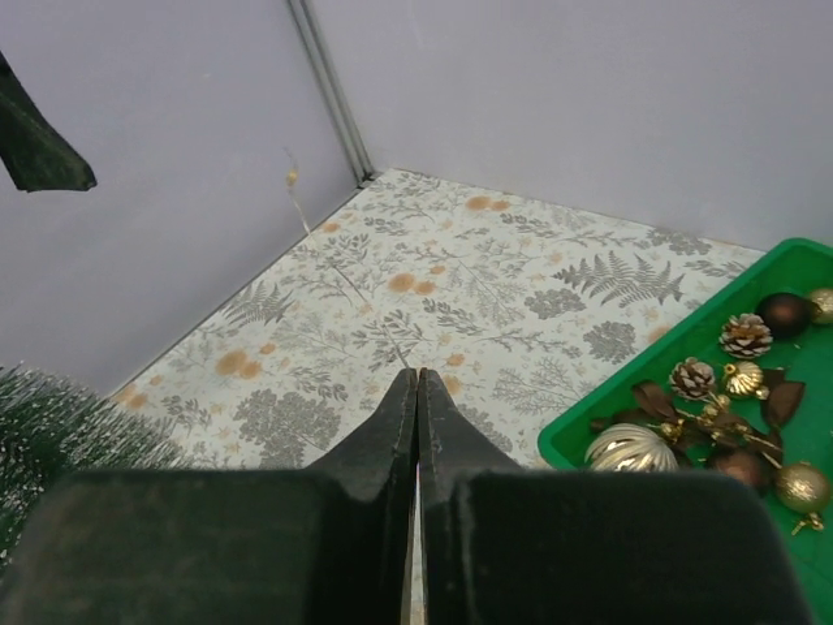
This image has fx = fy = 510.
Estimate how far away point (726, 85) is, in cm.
51.9
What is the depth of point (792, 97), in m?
0.490
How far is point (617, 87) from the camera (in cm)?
59.4
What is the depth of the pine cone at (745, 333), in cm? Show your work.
Physical span ≈ 4.4 cm
Endpoints: (745, 314), (745, 358)
Apparent span = 358 - 314 = 44 px
Distance from the camera = focal length * physical span / apparent span = 510 * 4.4 / 44 = 51.0 cm
